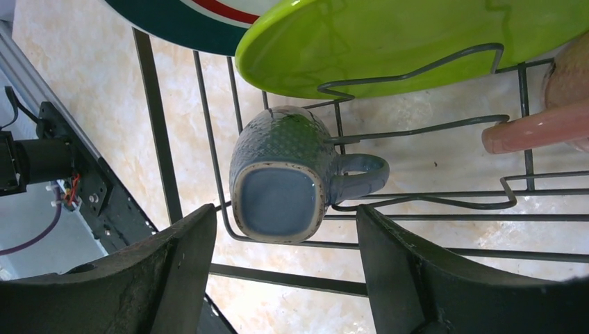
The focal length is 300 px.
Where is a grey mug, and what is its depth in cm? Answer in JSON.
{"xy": [278, 188], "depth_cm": 13.5}
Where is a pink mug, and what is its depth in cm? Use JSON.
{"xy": [535, 129], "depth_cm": 11.4}
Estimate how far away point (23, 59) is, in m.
0.496
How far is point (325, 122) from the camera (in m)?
0.245
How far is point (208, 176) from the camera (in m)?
0.325
